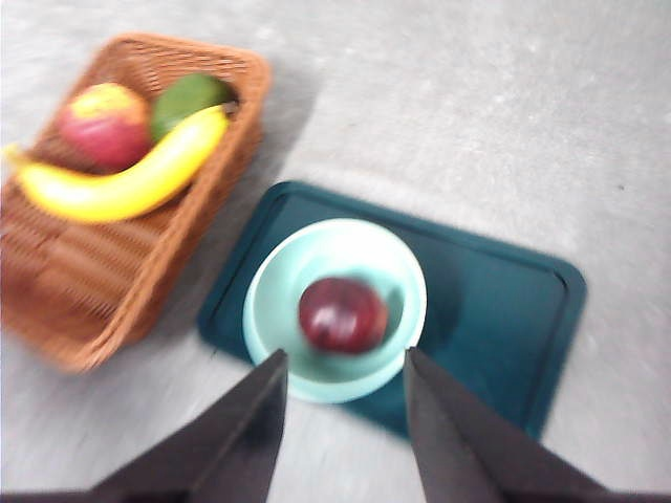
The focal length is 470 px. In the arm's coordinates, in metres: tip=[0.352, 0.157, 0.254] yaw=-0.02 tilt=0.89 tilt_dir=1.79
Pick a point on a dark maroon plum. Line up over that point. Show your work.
Dark maroon plum: pixel (343, 314)
Going straight down, the gripper lands at: (436, 449)
Offset right in the picture ≈ -0.046 m
Offset up in the picture ≈ 0.074 m
Picture right, in the arm's axes = (cos(yaw), sin(yaw)) = (cos(-0.02), sin(-0.02)) = (1.000, -0.020)
Picture up, in the arm's axes = (-sin(yaw), cos(yaw)) = (0.020, 1.000)
Move = offset right × picture right + offset up × picture up = -0.046 × (1.000, -0.020) + 0.074 × (0.020, 1.000) = (-0.045, 0.075) m
New position = tip + move = (0.352, 0.157) + (-0.045, 0.075) = (0.307, 0.232) m
Distance to move = √((-0.045)² + 0.075²) = 0.087 m
Lined up before moving (within 0.02 m)? 0.087 ≥ 0.02, so no
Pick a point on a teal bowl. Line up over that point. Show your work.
Teal bowl: pixel (275, 292)
Going straight down, the gripper lands at: (436, 449)
Offset right in the picture ≈ -0.101 m
Offset up in the picture ≈ 0.100 m
Picture right, in the arm's axes = (cos(yaw), sin(yaw)) = (cos(-0.02), sin(-0.02)) = (1.000, -0.020)
Picture up, in the arm's axes = (-sin(yaw), cos(yaw)) = (0.020, 1.000)
Move = offset right × picture right + offset up × picture up = -0.101 × (1.000, -0.020) + 0.100 × (0.020, 1.000) = (-0.099, 0.102) m
New position = tip + move = (0.352, 0.157) + (-0.099, 0.102) = (0.253, 0.259) m
Distance to move = √((-0.099)² + 0.102²) = 0.142 m
Lined up before moving (within 0.02 m)? 0.142 ≥ 0.02, so no
